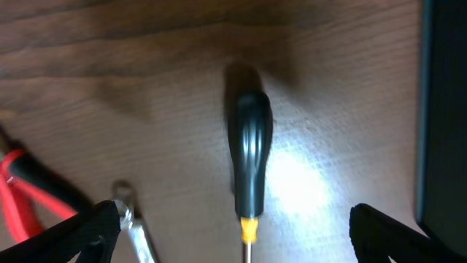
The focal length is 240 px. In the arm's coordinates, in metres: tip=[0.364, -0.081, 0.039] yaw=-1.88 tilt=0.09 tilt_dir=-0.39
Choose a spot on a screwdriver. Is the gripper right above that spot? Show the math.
Screwdriver: at (250, 114)
Where the gripper would land: (233, 173)
Offset right in the picture ~ 0.008 m
Offset up in the picture ~ 0.034 m
Picture right, in the arm's axes = (cos(yaw), sin(yaw)) = (cos(-1.88), sin(-1.88)) = (-0.304, -0.953)
Picture up, in the arm's axes = (-sin(yaw), cos(yaw)) = (0.953, -0.304)
Move = offset right * picture right + offset up * picture up = 0.008 * (-0.304, -0.953) + 0.034 * (0.953, -0.304) = (0.030, -0.018) m
Goal = tip + move = (0.364, -0.081) + (0.030, -0.018) = (0.394, -0.099) m
Distance to move = sqrt(0.030**2 + (-0.018)**2) = 0.035 m
Lined up (within 0.02 m)? 0.035 >= 0.02, so no
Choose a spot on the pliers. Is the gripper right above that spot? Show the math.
Pliers: at (30, 183)
Where the gripper would land: (233, 173)
Offset right in the picture ~ -0.118 m
Offset up in the picture ~ -0.012 m
Picture right, in the arm's axes = (cos(yaw), sin(yaw)) = (cos(-1.88), sin(-1.88)) = (-0.304, -0.953)
Picture up, in the arm's axes = (-sin(yaw), cos(yaw)) = (0.953, -0.304)
Move = offset right * picture right + offset up * picture up = -0.118 * (-0.304, -0.953) + (-0.012) * (0.953, -0.304) = (0.024, 0.116) m
Goal = tip + move = (0.364, -0.081) + (0.024, 0.116) = (0.388, 0.035) m
Distance to move = sqrt(0.024**2 + 0.116**2) = 0.118 m
Lined up (within 0.02 m)? 0.118 >= 0.02, so no
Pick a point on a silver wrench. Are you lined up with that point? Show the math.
Silver wrench: at (132, 223)
Where the gripper would land: (233, 173)
Offset right in the picture ~ -0.064 m
Offset up in the picture ~ -0.046 m
Picture right, in the arm's axes = (cos(yaw), sin(yaw)) = (cos(-1.88), sin(-1.88)) = (-0.304, -0.953)
Picture up, in the arm's axes = (-sin(yaw), cos(yaw)) = (0.953, -0.304)
Move = offset right * picture right + offset up * picture up = -0.064 * (-0.304, -0.953) + (-0.046) * (0.953, -0.304) = (-0.024, 0.075) m
Goal = tip + move = (0.364, -0.081) + (-0.024, 0.075) = (0.340, -0.006) m
Distance to move = sqrt((-0.024)**2 + 0.075**2) = 0.079 m
Lined up (within 0.02 m)? 0.079 >= 0.02, so no
